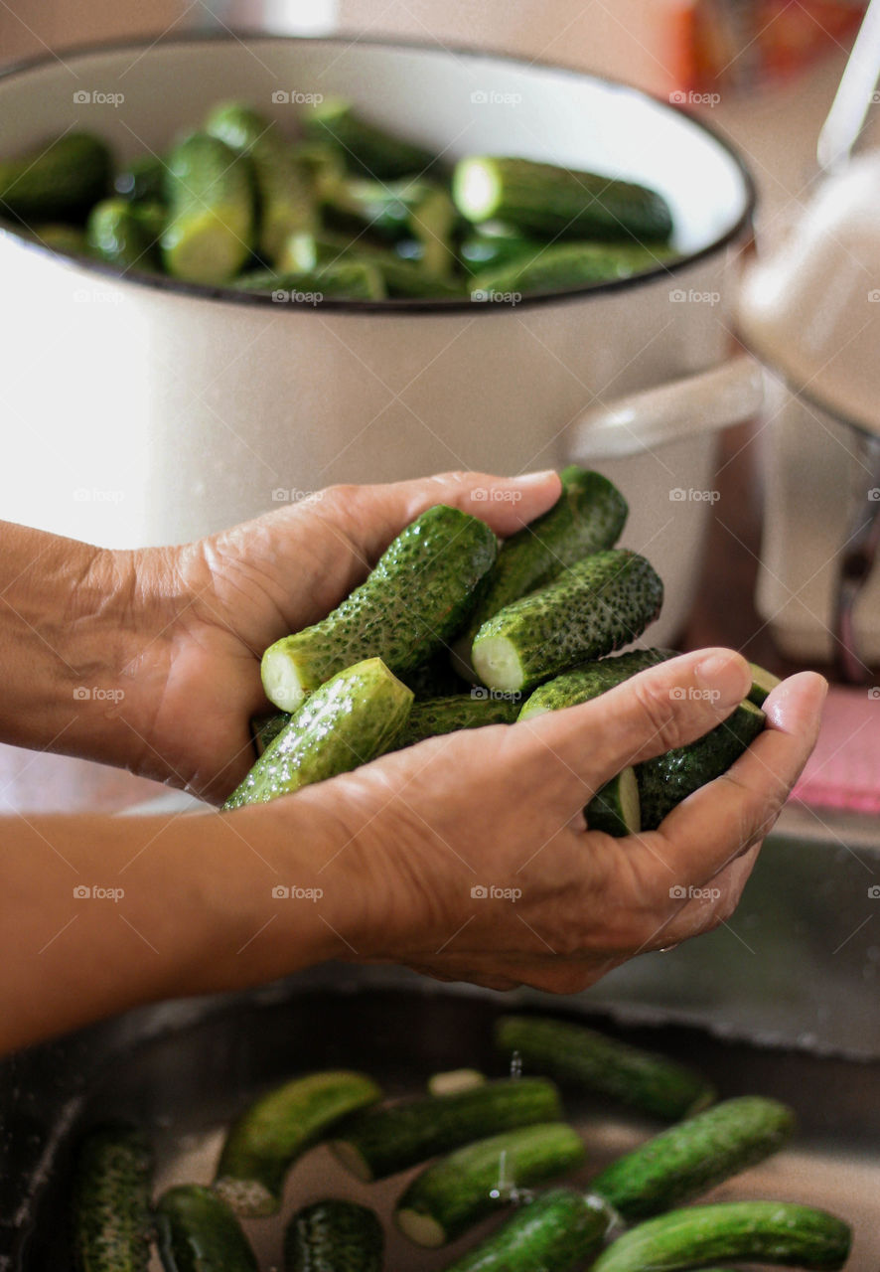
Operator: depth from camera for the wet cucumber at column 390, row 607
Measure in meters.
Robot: 0.671 meters
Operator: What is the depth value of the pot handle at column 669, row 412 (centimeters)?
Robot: 75.3 centimeters
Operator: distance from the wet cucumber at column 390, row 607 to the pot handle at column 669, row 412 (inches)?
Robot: 6.0 inches
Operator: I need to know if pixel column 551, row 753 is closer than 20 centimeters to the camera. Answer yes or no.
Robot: No
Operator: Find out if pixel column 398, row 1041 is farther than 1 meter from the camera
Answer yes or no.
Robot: No
